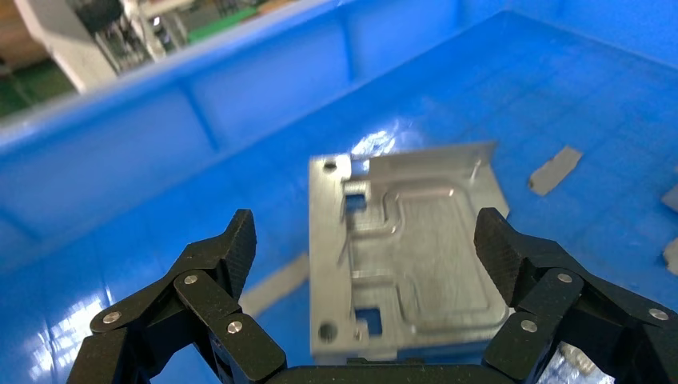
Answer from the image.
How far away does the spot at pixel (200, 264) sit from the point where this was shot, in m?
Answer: 0.12
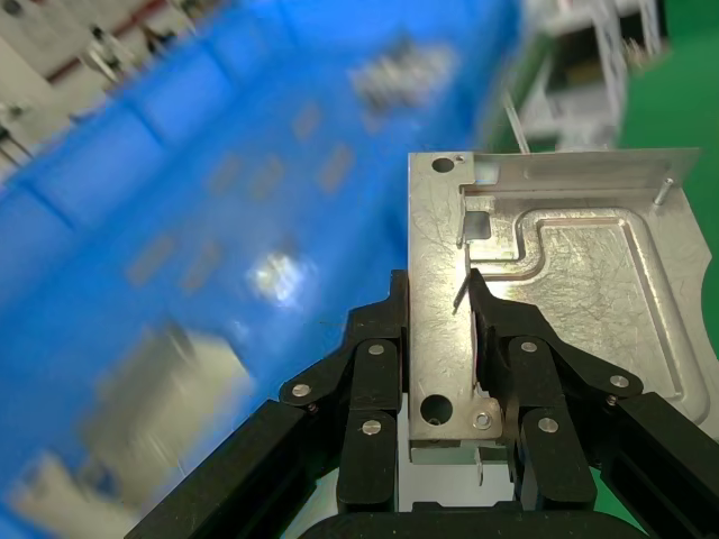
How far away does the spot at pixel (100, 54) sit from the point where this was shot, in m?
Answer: 3.77
